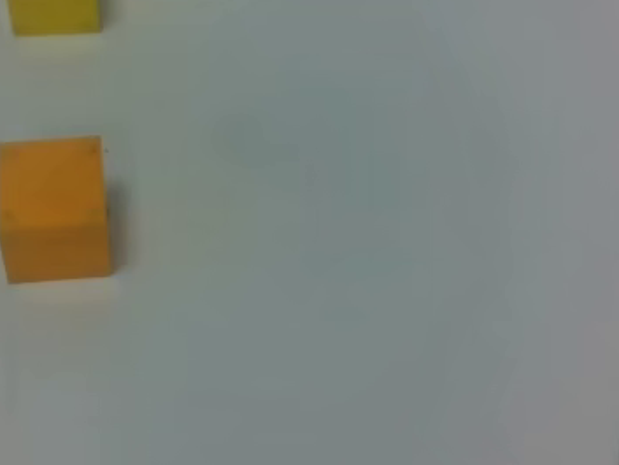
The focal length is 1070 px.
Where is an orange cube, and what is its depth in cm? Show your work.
Pixel: (53, 220)
Opposite edges: (46, 141), (56, 280)
Size in the image = √((56 − 46)² + (280 − 141)²) = 139 px
True size ≈ 5.3 cm
Depth = focal length × true size / size in the image = 1070 × 5.3 / 139 = 40.8 cm
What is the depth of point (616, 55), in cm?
50.6
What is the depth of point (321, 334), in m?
0.404
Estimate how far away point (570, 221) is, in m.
0.443
